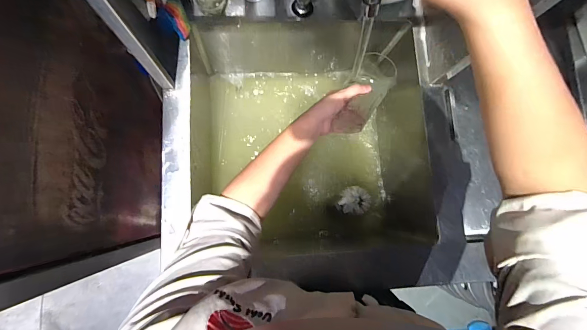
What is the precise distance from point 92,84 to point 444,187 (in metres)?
0.673

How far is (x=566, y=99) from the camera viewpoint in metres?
0.252

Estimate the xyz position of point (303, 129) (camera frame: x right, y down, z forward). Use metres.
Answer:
(0.015, -0.056, 0.493)

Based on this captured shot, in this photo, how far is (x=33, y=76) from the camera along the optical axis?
0.396 metres

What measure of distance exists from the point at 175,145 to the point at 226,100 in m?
0.310

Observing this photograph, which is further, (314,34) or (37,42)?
(314,34)

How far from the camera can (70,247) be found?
500mm

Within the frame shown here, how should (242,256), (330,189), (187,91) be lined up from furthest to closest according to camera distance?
(330,189) > (187,91) > (242,256)

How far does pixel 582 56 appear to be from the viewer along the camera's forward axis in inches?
26.73

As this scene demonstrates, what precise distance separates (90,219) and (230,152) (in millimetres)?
370

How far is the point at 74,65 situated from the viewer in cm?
49.3

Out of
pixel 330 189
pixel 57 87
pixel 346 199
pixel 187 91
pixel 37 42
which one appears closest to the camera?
pixel 37 42

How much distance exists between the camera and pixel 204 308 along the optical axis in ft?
0.814

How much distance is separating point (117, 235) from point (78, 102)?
27.1 centimetres

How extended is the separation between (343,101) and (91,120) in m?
0.437

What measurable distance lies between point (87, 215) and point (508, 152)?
604mm

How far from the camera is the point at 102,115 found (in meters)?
0.589

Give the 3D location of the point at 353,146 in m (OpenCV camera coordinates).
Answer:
(0.162, -0.052, 0.852)

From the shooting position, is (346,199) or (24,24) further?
(346,199)

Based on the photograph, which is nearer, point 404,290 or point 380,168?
point 380,168

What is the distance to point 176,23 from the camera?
0.536 m

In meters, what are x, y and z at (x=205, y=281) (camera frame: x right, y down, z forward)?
(-0.082, 0.107, 0.293)

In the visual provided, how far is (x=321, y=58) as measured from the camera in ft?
2.843
